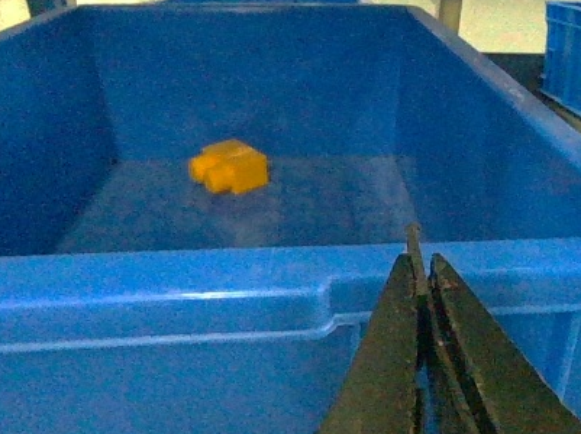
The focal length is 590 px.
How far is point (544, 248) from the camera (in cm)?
17.4
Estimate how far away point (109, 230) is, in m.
0.51
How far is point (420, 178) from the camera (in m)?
0.53
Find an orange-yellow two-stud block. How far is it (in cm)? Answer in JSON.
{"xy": [229, 165], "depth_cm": 56.6}
